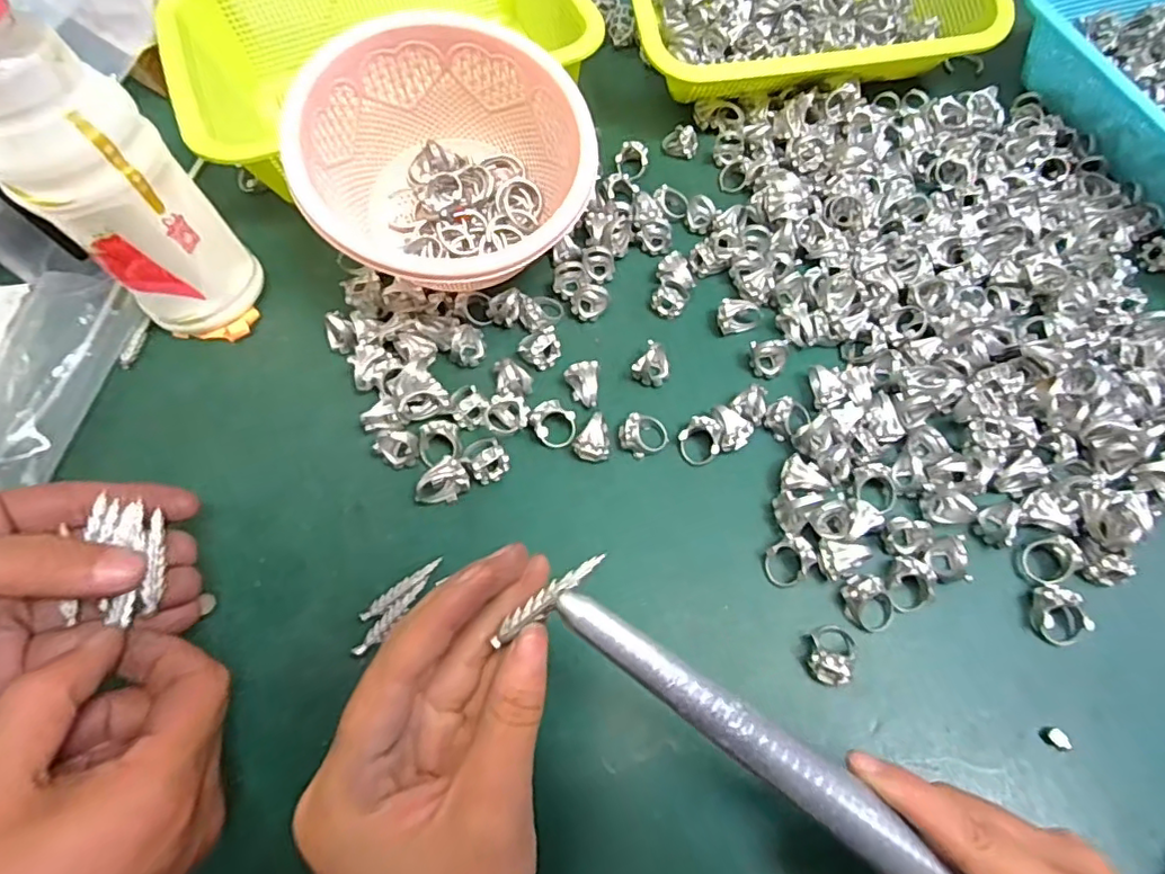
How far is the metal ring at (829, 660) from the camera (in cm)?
29.2
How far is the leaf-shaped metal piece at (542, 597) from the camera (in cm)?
19.8
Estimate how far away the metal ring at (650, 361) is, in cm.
36.5
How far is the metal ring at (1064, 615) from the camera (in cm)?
30.1
